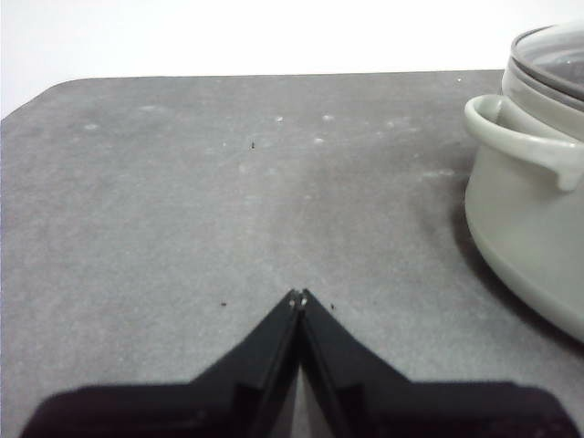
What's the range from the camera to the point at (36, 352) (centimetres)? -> ~24.6 cm
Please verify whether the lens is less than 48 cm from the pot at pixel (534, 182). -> yes
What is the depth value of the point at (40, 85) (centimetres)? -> ~74.2 cm
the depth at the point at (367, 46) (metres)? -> ~0.693 m
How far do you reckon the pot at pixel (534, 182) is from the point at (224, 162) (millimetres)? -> ~307 mm
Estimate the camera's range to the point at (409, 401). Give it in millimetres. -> ~54 mm
